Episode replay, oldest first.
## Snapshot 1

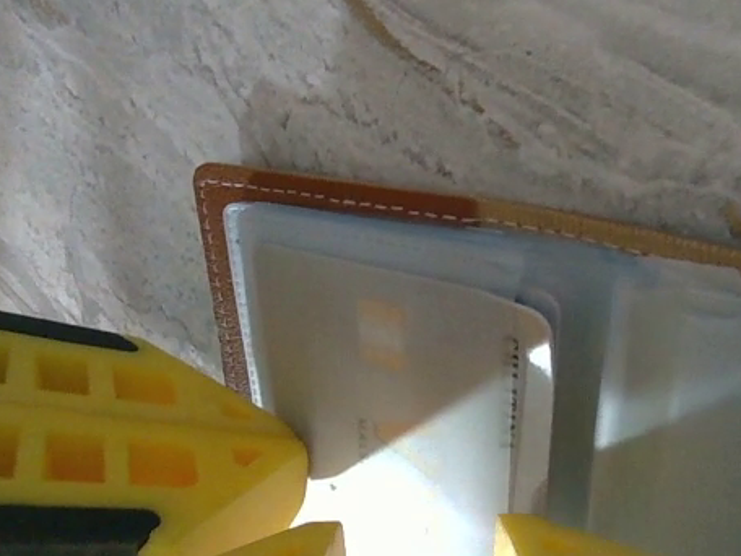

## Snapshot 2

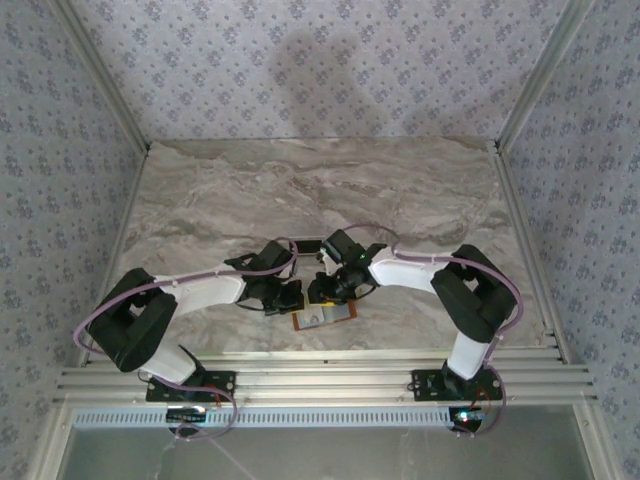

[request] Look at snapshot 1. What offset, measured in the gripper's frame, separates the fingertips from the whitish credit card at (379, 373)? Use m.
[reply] It's 0.006 m to the left, 0.020 m up and 0.017 m forward.
